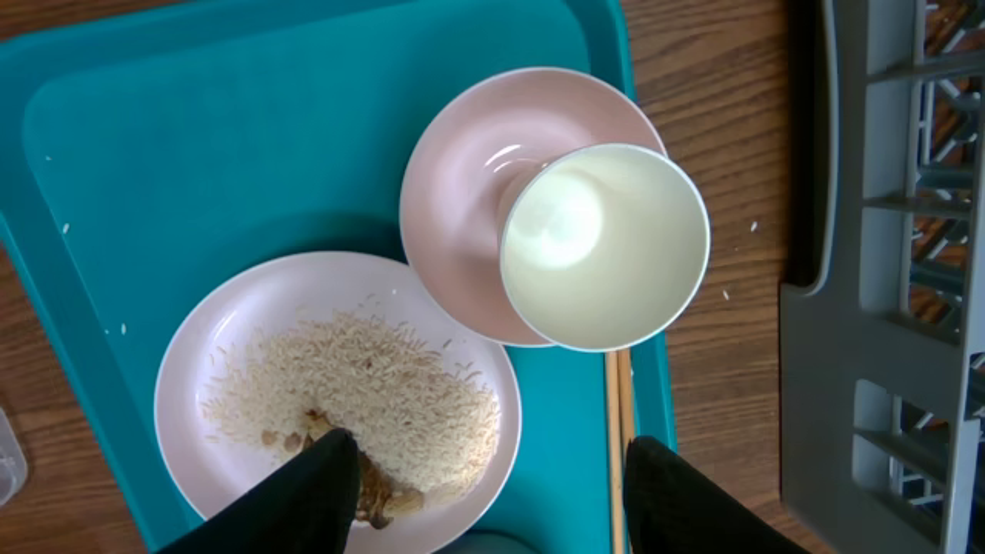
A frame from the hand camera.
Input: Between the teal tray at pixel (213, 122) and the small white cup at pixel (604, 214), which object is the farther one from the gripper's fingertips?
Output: teal tray
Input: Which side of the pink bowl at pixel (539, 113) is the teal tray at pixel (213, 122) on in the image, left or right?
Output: left
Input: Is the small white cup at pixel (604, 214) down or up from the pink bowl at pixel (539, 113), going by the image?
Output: down
